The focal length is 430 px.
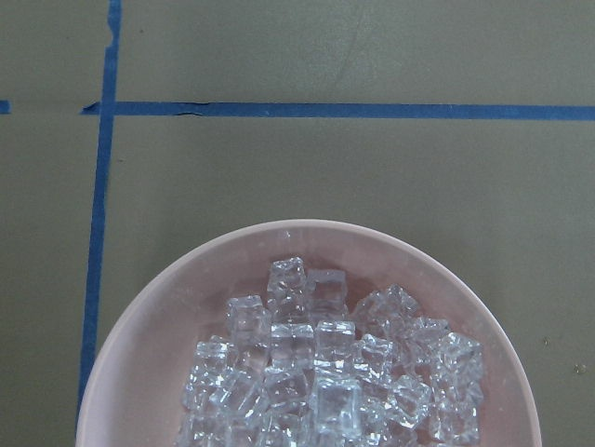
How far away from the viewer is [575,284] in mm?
288

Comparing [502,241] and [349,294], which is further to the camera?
[502,241]

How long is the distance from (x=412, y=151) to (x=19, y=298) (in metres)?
0.292

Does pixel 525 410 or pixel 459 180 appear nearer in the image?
pixel 525 410

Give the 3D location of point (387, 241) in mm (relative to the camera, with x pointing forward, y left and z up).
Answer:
(197, -41, -9)

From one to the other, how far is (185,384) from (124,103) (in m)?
0.197

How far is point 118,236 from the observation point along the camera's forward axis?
0.299 m

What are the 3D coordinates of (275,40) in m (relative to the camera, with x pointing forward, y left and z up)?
(0.310, 0.017, 0.131)

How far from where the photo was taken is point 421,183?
297 mm

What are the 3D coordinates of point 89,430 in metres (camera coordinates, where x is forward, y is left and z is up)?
(0.192, 0.094, -0.093)

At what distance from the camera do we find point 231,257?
212 millimetres

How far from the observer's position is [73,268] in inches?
11.74

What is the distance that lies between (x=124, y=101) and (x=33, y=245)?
120 millimetres

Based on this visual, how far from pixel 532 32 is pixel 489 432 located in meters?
0.267

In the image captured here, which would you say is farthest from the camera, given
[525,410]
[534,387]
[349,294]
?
[534,387]

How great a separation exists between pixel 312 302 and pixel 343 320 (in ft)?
0.069

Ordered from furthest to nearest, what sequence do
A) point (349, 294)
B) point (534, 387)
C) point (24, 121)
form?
point (24, 121)
point (534, 387)
point (349, 294)

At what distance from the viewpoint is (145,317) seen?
7.99 inches

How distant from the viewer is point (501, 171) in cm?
29.7

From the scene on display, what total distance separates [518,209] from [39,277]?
0.334m

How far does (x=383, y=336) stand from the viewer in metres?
0.249

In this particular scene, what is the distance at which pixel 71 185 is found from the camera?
30.4 cm

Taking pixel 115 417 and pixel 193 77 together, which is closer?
pixel 115 417
